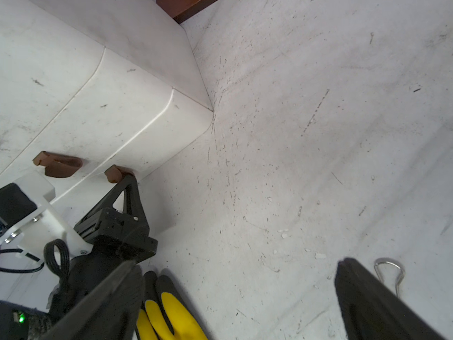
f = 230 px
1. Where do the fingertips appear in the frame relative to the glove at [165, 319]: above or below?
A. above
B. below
A. above
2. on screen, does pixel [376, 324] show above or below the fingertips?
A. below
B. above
A. below
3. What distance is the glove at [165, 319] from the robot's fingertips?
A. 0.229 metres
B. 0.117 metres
A. 0.229 metres
